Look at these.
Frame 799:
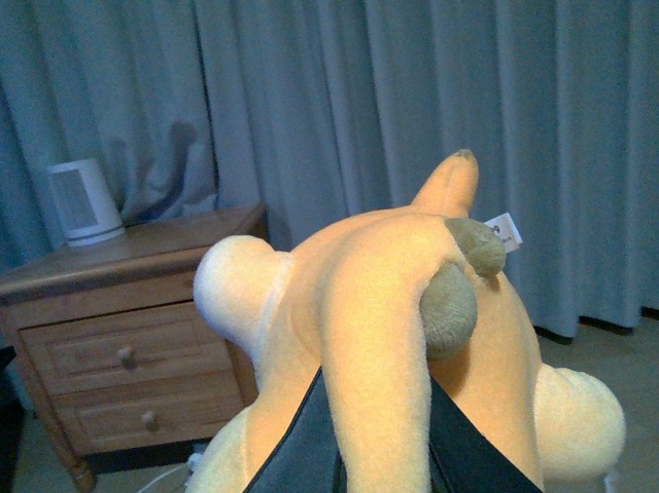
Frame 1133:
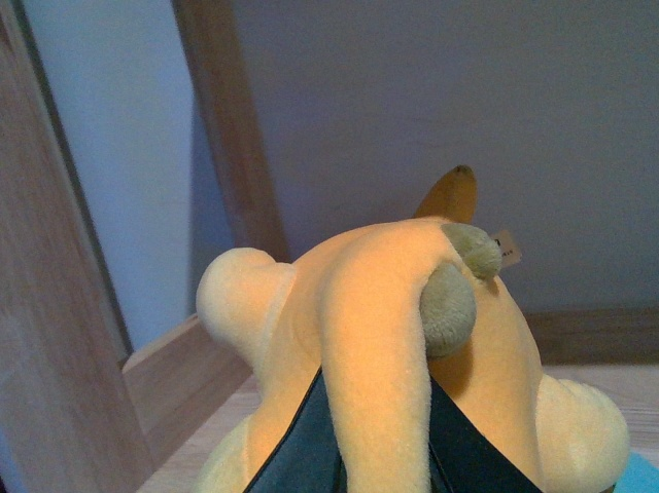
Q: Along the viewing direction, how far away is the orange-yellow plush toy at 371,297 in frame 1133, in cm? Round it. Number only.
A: 8
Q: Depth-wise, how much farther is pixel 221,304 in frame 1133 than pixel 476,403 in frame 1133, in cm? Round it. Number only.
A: 5
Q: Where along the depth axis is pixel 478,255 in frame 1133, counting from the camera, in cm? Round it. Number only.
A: 10
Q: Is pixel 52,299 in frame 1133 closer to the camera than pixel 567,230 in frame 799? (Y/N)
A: Y
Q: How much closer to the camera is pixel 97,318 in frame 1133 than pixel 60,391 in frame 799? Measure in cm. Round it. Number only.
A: 60
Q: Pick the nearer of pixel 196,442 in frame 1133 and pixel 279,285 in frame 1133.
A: pixel 279,285 in frame 1133
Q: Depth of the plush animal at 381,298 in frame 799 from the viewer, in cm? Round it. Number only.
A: 8
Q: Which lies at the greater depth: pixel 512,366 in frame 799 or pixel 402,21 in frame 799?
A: pixel 402,21 in frame 799
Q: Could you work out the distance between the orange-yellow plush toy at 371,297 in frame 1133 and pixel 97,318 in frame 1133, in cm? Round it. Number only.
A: 22
